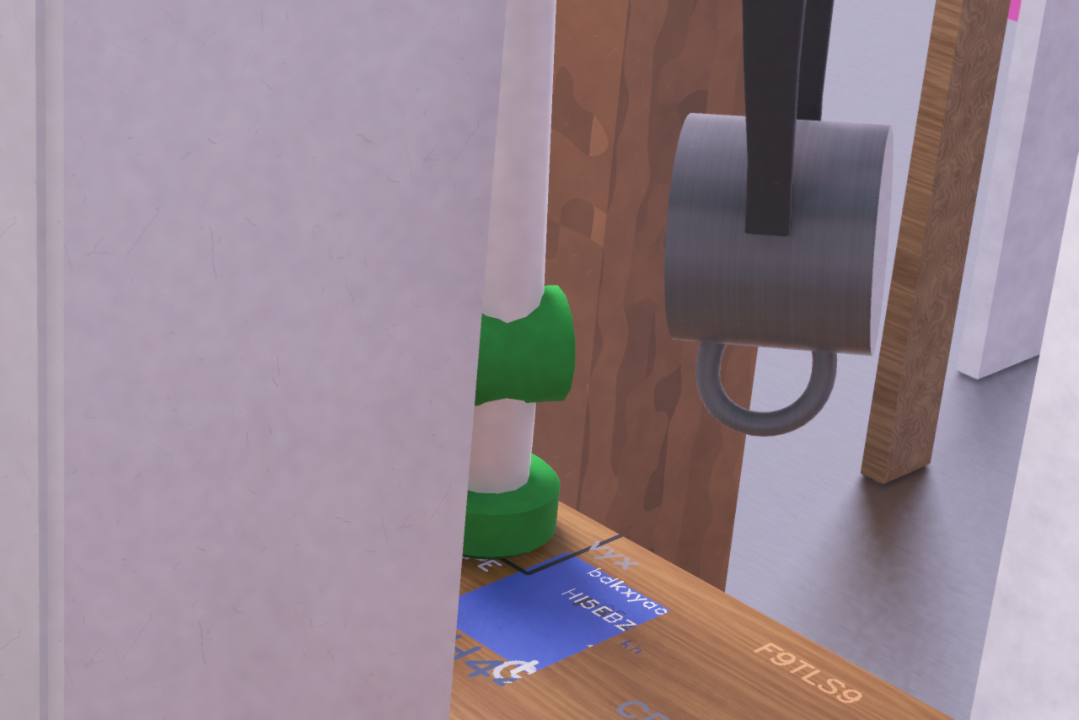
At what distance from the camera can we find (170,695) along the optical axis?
2.657ft

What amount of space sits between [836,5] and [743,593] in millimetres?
3135

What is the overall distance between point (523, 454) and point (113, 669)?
21.49 inches

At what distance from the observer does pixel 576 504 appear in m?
2.541

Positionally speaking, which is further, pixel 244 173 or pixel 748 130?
pixel 748 130

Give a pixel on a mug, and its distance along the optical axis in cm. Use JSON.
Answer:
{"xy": [778, 275], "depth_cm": 86.8}

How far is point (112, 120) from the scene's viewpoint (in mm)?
700

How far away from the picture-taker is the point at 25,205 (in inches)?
27.71

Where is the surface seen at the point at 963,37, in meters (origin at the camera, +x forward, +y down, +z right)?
(3.149, -0.444, 0.585)

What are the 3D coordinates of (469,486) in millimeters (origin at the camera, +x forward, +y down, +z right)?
(1307, 73, -40)

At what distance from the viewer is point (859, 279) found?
86.2 cm

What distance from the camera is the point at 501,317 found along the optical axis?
1.265 meters

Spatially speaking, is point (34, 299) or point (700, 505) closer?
point (34, 299)

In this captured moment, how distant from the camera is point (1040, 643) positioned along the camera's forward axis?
8.623 feet

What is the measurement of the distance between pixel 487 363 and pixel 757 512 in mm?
2090

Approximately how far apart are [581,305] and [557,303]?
1.177 meters

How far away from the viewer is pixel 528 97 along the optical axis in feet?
4.050
